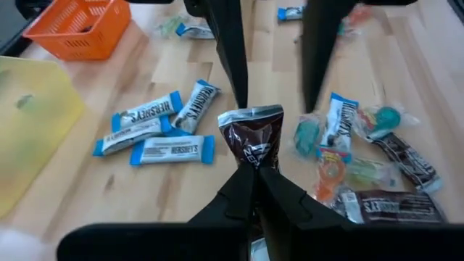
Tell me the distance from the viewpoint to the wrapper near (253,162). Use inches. The wrapper near (253,162) sits about 4 in away.
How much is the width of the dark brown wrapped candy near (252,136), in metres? Roughly 0.03 m.
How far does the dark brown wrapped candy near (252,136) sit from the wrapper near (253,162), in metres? Roughly 0.01 m.
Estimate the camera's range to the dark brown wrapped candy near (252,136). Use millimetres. Estimated at 107 mm.
